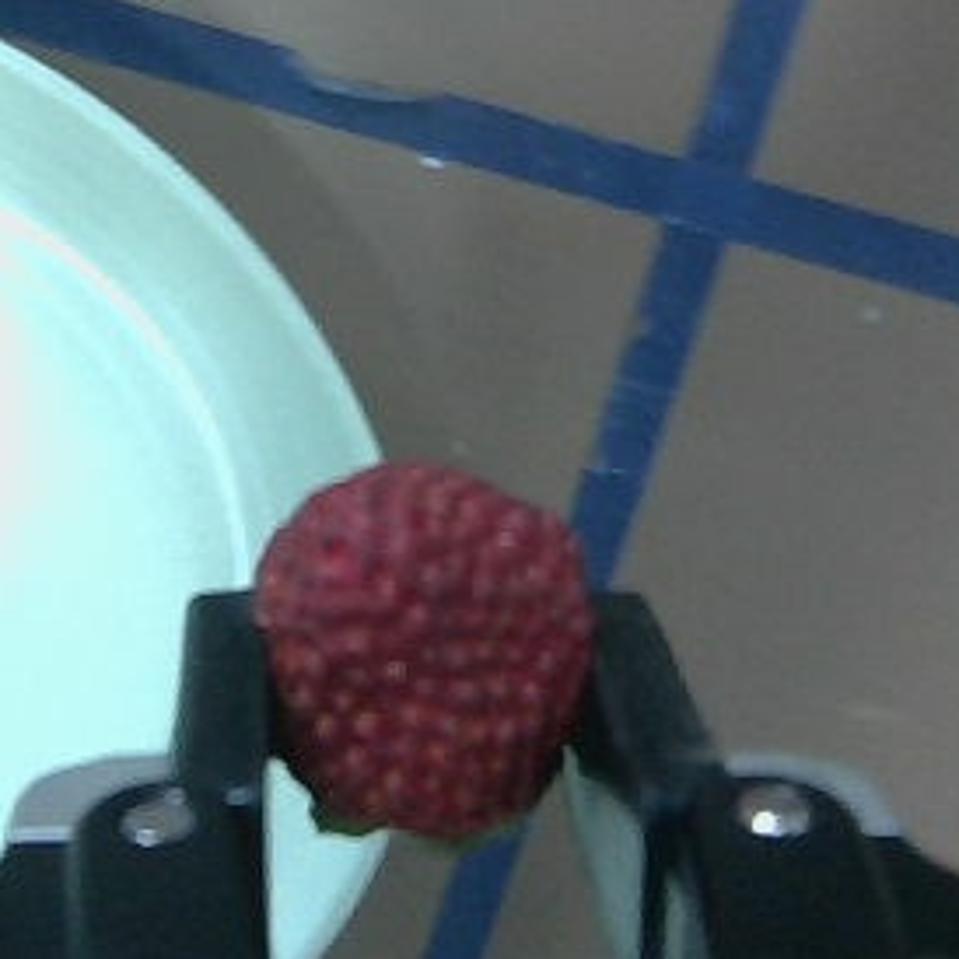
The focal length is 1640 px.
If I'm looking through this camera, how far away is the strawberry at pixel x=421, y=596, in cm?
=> approximately 13.9 cm
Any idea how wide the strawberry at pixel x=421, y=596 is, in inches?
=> approximately 1.1 in
